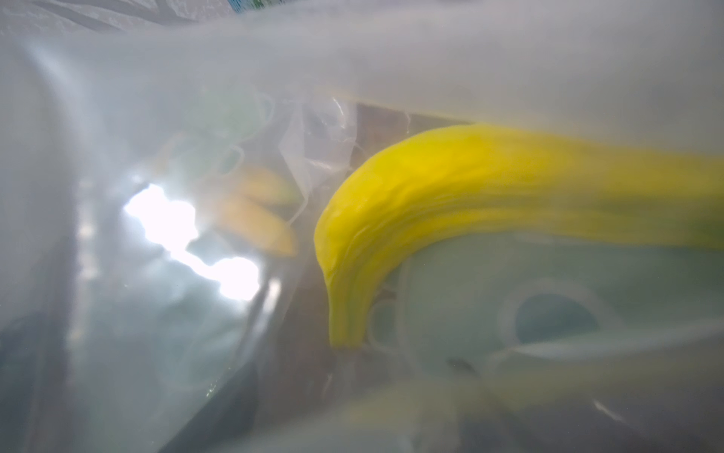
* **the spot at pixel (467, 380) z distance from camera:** 8.4 centimeters.
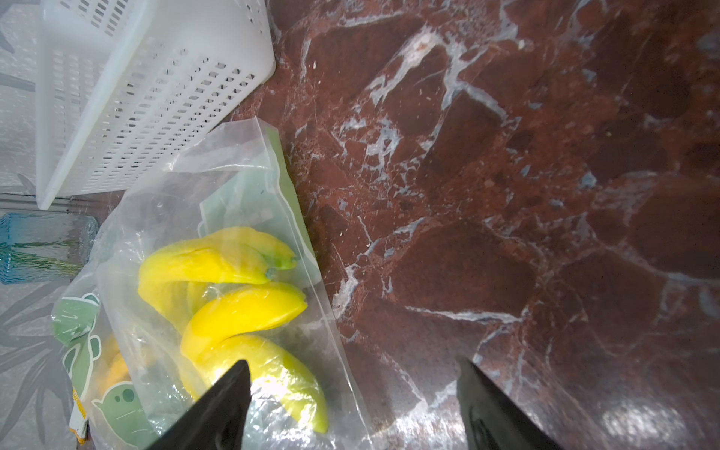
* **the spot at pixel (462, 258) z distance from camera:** 13.9 centimeters.
